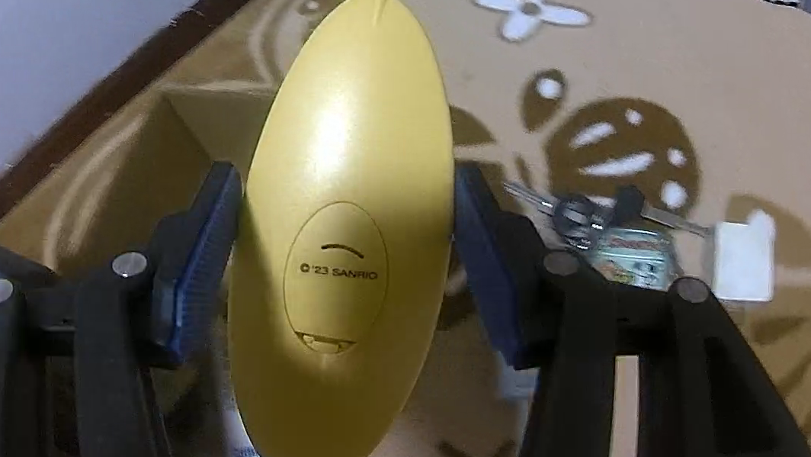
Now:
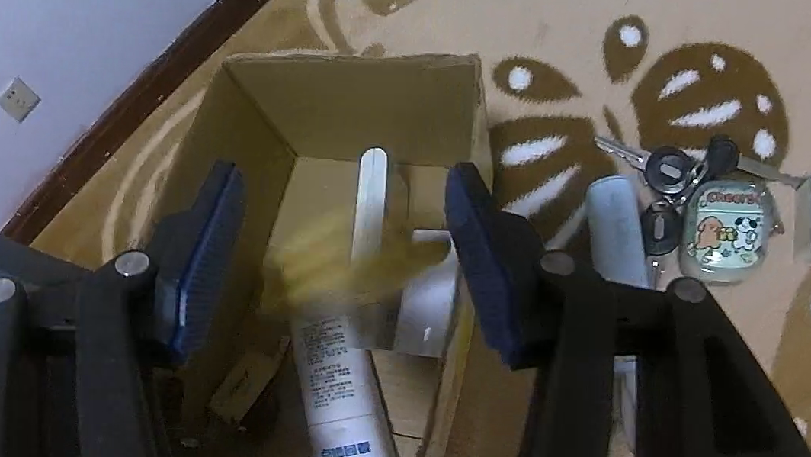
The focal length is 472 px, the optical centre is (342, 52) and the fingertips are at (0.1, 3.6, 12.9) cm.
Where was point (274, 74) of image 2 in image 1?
[208, 106]
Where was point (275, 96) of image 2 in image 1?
[209, 126]
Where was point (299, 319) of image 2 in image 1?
[220, 329]
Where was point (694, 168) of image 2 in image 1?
[599, 215]
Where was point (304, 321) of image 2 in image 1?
[223, 331]
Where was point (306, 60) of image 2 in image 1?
[241, 94]
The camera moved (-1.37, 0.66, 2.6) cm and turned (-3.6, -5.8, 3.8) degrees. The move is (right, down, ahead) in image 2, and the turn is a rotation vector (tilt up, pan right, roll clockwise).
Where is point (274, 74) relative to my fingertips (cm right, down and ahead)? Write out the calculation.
Same point in image 1: (208, 106)
Lens distortion: too large to triangulate
Depth ≈ 24.9 cm
Right of the camera = (x − centre x) × depth ÷ focal length = (274 − 342) × 24.9 ÷ 472 = -3.6 cm
Down from the camera = (y − centre y) × depth ÷ focal length = (74 − 52) × 24.9 ÷ 472 = 1.2 cm
Offset = (right, down, depth) − fingertips = (-3.6, 1.2, 24.9) − (0.1, 3.6, 12.9) = (-3.7, -2.4, 12.0) cm
Between the fingers? no
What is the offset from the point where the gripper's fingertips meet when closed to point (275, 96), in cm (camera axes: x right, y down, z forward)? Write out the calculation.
Same point in image 1: (209, 126)
Lens distortion: too large to triangulate
Depth ≈ 26.6 cm
Right of the camera = (x − centre x) × depth ÷ focal length = (275 − 342) × 26.6 ÷ 472 = -3.8 cm
Down from the camera = (y − centre y) × depth ÷ focal length = (96 − 52) × 26.6 ÷ 472 = 2.5 cm
Offset = (right, down, depth) − fingertips = (-3.8, 2.5, 26.6) − (0.1, 3.6, 12.9) = (-3.9, -1.1, 13.7) cm
Between the fingers? no
